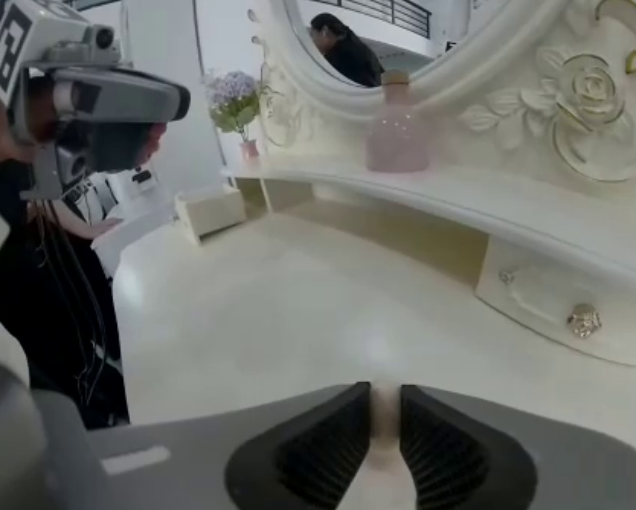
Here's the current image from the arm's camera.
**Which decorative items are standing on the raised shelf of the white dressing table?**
A pink bottle and a vase of flowers

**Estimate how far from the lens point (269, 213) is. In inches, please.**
18.7 inches

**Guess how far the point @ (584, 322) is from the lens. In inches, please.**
3.3 inches

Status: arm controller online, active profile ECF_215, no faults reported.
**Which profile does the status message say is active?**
ECF_215

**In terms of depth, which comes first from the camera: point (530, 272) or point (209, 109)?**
Point (530, 272)

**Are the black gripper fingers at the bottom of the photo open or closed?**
Slightly open, nearly closed

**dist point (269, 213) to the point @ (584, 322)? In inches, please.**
19.5 inches

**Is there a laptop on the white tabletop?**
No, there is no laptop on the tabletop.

